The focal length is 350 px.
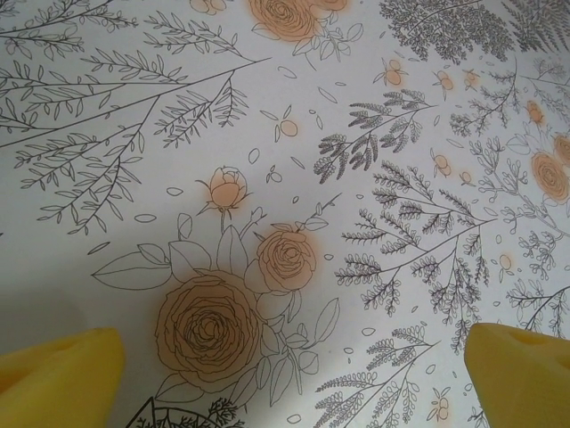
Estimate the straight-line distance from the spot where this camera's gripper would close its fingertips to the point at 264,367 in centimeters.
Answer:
4.5

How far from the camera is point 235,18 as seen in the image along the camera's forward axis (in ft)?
0.59

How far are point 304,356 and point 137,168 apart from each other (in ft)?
0.33

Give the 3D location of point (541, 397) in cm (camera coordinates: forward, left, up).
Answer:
(6.8, -5.0, -3.6)

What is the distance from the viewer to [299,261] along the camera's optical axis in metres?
0.15

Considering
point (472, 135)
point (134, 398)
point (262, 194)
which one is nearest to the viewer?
point (134, 398)

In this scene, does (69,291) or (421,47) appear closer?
(69,291)

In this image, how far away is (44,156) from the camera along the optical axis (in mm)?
124

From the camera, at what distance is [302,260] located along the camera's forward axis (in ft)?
0.49

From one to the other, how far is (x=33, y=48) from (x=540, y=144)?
1.032 ft

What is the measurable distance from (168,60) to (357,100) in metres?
0.10

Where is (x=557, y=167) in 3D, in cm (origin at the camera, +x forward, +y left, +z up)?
(25.7, -20.2, 3.5)

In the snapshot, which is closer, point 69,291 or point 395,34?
point 69,291

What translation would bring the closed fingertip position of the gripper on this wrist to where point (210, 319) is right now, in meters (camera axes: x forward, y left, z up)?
(0.035, 0.031, -0.005)

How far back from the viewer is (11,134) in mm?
122

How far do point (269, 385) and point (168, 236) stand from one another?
0.07 meters

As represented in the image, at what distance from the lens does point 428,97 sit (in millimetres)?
222

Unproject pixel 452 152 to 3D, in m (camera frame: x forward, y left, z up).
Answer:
(0.214, -0.102, 0.038)

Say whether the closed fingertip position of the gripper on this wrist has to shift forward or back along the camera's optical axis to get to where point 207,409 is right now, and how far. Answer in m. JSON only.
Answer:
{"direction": "forward", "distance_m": 0.025}

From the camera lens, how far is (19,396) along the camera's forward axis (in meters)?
0.06

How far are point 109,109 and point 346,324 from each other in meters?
0.13

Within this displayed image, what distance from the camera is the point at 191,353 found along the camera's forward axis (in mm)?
123

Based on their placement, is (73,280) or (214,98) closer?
(73,280)

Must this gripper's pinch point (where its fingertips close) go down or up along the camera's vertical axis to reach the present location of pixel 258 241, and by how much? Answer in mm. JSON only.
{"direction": "up", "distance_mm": 23}

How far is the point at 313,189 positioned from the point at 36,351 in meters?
0.12

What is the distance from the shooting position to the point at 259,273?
0.14 meters

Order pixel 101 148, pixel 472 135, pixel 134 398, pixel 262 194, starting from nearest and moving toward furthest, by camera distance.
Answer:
pixel 134 398 → pixel 101 148 → pixel 262 194 → pixel 472 135
